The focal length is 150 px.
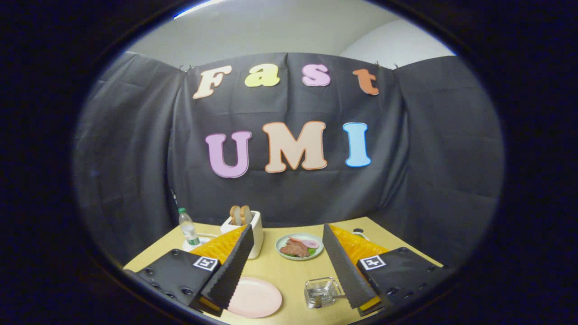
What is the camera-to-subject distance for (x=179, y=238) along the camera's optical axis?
0.46 m

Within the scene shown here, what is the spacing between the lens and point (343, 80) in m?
0.78

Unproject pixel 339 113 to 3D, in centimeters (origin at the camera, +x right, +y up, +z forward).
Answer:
(27.9, 37.1, 79.0)

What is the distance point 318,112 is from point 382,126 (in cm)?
45.4

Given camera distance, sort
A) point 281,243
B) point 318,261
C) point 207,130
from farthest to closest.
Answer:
point 207,130, point 281,243, point 318,261

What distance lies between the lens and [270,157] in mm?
778

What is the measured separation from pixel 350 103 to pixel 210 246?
981mm

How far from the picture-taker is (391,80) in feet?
2.54

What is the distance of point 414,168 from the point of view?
30.63 inches

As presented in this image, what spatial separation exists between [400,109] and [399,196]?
2.367 ft

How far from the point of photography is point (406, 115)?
0.79m

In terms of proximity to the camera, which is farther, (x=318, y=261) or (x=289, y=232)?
(x=289, y=232)

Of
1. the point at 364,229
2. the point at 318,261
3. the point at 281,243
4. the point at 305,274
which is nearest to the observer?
the point at 305,274

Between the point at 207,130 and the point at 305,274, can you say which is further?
the point at 207,130

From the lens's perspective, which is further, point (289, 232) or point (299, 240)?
point (289, 232)

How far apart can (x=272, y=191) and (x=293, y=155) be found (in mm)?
251

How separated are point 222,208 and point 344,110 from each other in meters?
0.98

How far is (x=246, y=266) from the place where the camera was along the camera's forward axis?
1.268 feet

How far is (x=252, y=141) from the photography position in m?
0.77

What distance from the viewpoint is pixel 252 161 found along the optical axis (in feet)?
2.54

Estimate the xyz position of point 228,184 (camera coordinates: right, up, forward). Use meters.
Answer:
(-0.357, -0.104, 0.770)

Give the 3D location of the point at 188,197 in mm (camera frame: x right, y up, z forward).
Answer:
(-642, -202, 738)

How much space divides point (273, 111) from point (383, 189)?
2.875 ft
